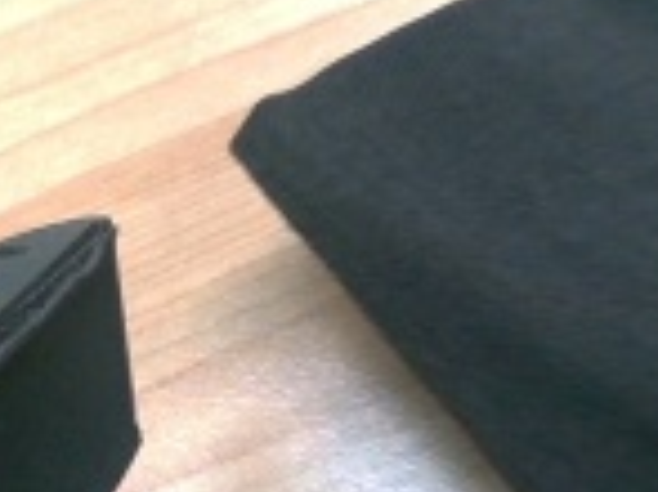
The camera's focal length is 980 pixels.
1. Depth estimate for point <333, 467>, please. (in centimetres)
13.1 centimetres
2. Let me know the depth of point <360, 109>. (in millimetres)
135 millimetres
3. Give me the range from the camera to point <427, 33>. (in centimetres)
14.3 centimetres
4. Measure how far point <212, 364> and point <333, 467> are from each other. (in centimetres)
2.3 centimetres
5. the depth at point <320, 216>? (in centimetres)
12.2 centimetres
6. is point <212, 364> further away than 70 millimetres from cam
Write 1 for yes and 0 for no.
1
